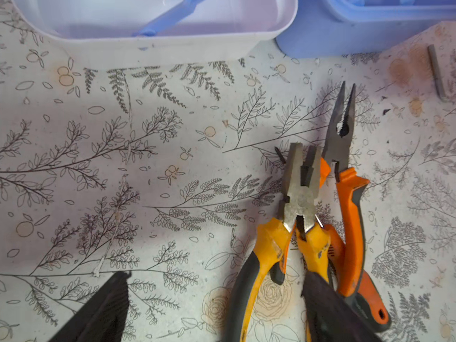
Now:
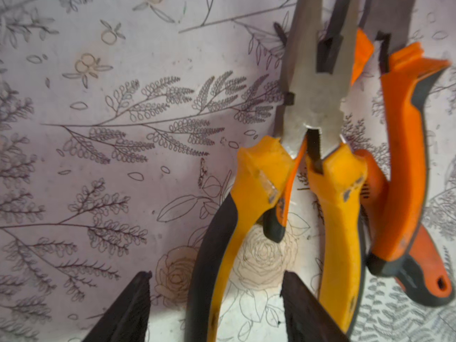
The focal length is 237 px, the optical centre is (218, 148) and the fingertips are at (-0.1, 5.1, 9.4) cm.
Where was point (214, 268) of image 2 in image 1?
[244, 299]
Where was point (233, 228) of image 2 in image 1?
[257, 272]
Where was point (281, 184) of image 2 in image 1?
[283, 247]
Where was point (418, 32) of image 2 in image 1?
[358, 151]
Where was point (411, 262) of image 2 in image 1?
[361, 298]
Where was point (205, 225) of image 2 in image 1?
[234, 272]
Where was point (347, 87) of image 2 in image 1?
[317, 193]
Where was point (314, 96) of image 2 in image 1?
[299, 198]
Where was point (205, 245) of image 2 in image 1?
[237, 284]
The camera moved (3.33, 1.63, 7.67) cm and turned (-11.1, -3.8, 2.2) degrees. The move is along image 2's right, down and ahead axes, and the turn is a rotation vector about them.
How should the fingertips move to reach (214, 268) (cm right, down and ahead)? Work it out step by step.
Same point in image 1: (244, 299)
Lens distortion: small
With the camera's turn undone = (244, 299) rotated by (11.1, 3.8, -2.2) degrees = (261, 241)
Disparity in x = 261 - 214 = 47 px
Pixels from centre = 261 - 218 = 43 px
Depth = (focal length × move right - pixels from centre × move ahead) / disparity = (237 × 3.33 - 43 × 7.67) / 47 = (789.21 - 329.81) / 47 = 459.4 / 47 = 9.8 cm
Right of the camera ≈ -0.2 cm
Down from the camera ≈ 4.6 cm
From the fingertips = (right, down, depth) - fingertips = (-0.2, 4.6, 9.8) - (-0.1, 5.1, 9.4) = (-0.1, -0.5, 0.4) cm
Between the fingers? maybe
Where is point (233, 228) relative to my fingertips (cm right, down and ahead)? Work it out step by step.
Same point in image 1: (257, 272)
Lens distortion: small
With the camera's turn undone = (257, 272) rotated by (11.1, 3.8, -2.2) degrees = (273, 218)
Disparity in x = 273 - 233 = 40 px
Pixels from centre = 273 - 218 = 55 px
Depth = (focal length × move right - pixels from centre × move ahead) / disparity = (237 × 3.33 - 55 × 7.67) / 40 = (789.21 - 421.85) / 40 = 367.36 / 40 = 9.2 cm
Right of the camera ≈ 0.6 cm
Down from the camera ≈ 2.9 cm
From the fingertips = (right, down, depth) - fingertips = (0.6, 2.9, 9.2) - (-0.1, 5.1, 9.4) = (0.7, -2.2, -0.2) cm
Between the fingers? no
